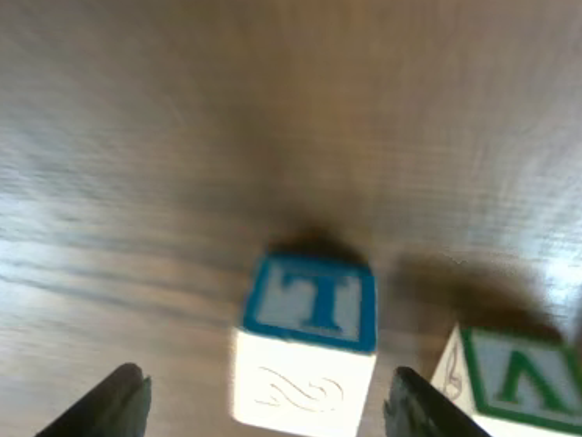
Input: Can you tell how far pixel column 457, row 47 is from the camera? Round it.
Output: 10cm
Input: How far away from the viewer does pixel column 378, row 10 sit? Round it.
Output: 10cm
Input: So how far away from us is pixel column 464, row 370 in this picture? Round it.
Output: 13cm
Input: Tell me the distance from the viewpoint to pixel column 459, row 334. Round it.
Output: 13cm
